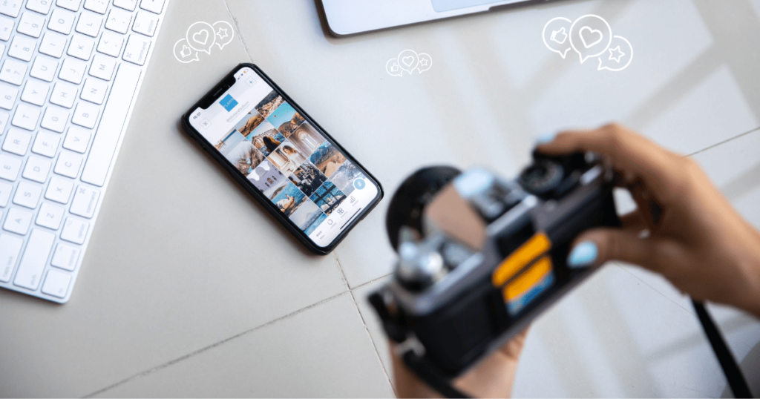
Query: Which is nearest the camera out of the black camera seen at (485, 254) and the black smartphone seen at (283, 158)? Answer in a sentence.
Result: Checking the black camera seen at (485, 254) against the black smartphone seen at (283, 158), the one with less depth is the black camera.
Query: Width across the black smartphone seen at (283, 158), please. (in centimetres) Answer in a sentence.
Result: Edge to edge, the black smartphone seen at (283, 158) spans 6.8 centimetres.
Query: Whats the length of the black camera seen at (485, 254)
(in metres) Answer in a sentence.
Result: The estimate for the length of the black camera seen at (485, 254) is 0.129 metres.
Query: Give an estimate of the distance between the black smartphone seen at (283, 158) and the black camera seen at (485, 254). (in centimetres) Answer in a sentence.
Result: The actual distance between the black smartphone seen at (283, 158) and the black camera seen at (485, 254) is close to 19.0 centimetres.
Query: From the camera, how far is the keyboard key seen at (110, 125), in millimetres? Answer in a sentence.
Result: Seen from the camera, the keyboard key seen at (110, 125) lies at a depth of 359 millimetres.
